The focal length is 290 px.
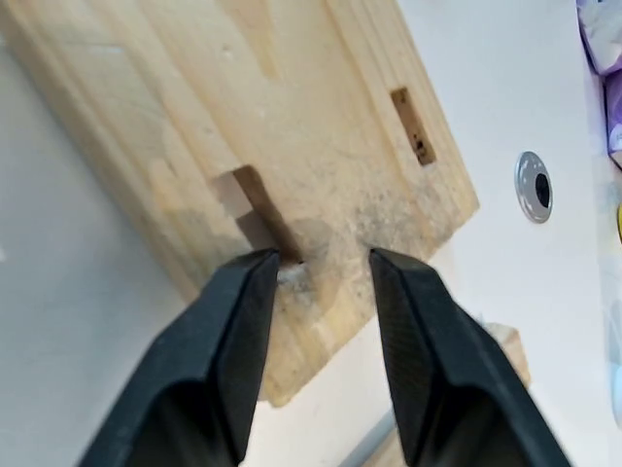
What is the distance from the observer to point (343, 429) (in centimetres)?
12.2

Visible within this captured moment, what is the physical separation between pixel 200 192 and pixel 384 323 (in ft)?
0.215

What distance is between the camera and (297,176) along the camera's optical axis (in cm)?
10.4

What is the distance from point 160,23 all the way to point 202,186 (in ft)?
0.157

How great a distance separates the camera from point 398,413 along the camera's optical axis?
7.0cm

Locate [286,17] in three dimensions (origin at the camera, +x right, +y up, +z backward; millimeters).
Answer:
(-11, 84, -107)

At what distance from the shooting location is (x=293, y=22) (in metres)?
0.109

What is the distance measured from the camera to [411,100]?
0.453ft

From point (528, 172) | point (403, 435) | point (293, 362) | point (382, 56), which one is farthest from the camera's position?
point (528, 172)

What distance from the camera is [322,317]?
4.18 inches

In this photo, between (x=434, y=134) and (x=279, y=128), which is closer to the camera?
(x=279, y=128)

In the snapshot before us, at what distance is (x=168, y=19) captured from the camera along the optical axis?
86mm

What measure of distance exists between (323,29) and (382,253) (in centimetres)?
9.2

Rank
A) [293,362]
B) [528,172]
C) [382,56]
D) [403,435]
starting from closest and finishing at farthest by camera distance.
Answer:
[403,435], [293,362], [382,56], [528,172]

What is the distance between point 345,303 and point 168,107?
8.5cm

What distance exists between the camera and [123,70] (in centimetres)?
8.0

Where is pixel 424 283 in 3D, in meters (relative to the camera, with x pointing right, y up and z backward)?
(0.025, -0.008, -0.068)

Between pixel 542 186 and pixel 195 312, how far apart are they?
290mm

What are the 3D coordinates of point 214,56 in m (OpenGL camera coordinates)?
(-0.032, 0.060, -0.092)

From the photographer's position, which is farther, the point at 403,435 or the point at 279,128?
the point at 279,128

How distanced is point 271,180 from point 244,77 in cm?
3.4

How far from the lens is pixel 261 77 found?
0.100 metres

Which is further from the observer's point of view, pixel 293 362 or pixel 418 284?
pixel 293 362
